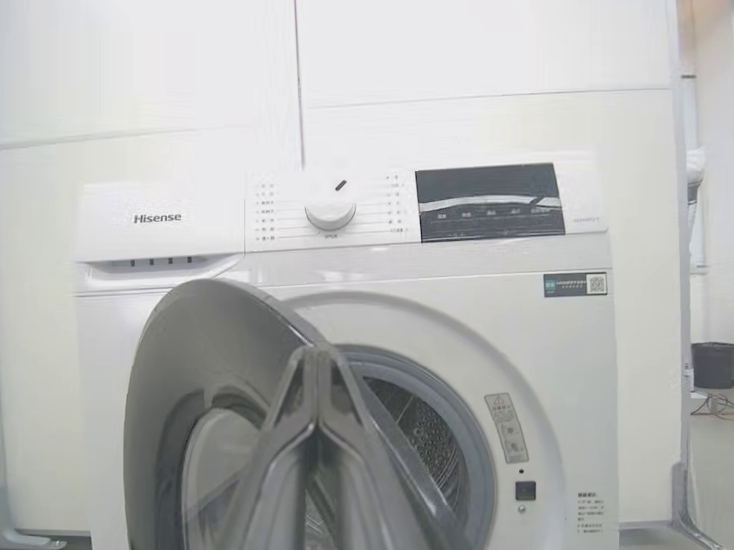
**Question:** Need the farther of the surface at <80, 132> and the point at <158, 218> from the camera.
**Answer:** The surface at <80, 132>.

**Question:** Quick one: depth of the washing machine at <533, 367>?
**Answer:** ~494 mm.

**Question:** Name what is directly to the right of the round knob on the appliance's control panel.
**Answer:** a dark display panel

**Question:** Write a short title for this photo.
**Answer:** Gripper at an Open Washing Machine

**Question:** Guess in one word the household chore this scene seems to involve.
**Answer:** laundry

